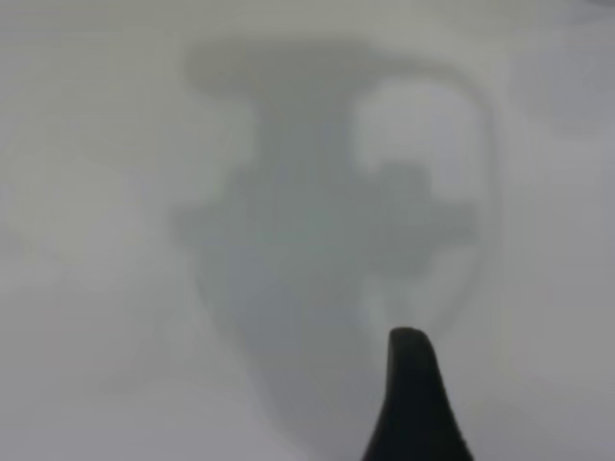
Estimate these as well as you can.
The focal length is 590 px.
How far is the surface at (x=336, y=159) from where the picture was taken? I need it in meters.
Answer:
0.334
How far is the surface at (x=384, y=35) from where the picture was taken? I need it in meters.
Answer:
0.319
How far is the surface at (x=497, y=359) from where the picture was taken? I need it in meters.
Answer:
0.357
